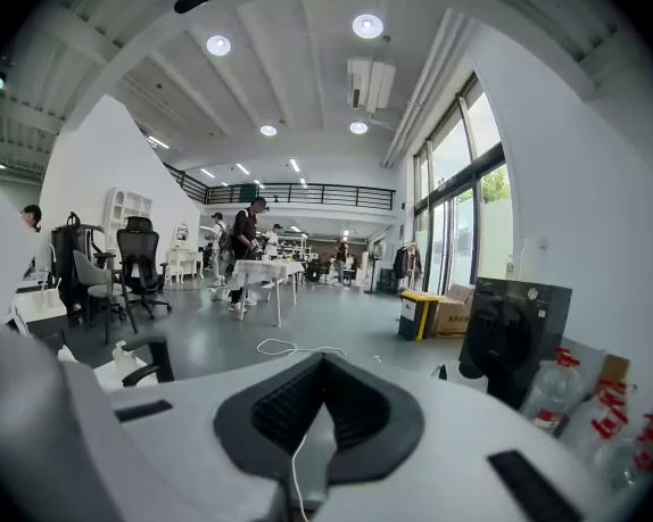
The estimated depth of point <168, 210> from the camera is 3.257 meters.
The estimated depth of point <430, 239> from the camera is 3.615 meters.
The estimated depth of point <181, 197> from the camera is 3.651 meters.
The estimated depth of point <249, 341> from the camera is 1.438 meters.
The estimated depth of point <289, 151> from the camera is 5.621 meters.
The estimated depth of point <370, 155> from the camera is 5.562 meters.
